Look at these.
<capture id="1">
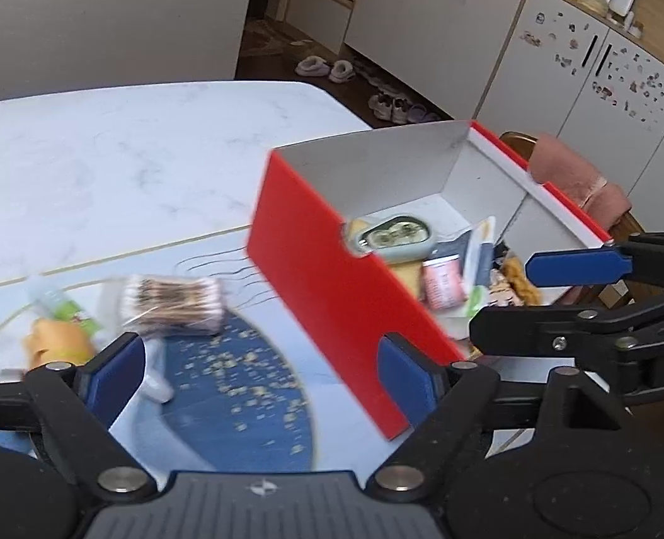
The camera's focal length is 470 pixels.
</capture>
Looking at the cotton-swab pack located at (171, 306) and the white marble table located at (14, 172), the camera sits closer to the cotton-swab pack.
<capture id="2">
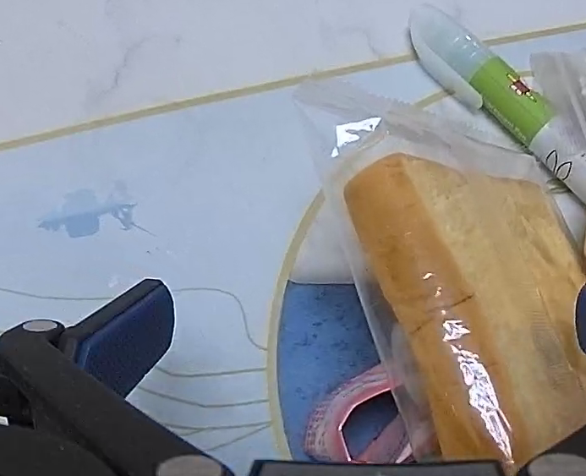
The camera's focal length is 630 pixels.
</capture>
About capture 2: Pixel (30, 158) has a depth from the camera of 23.4cm.
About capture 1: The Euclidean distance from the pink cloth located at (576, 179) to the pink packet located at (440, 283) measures 49.7cm.
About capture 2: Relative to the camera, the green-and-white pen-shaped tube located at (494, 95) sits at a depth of 23.2cm.
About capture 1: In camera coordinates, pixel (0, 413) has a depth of 7.2cm.
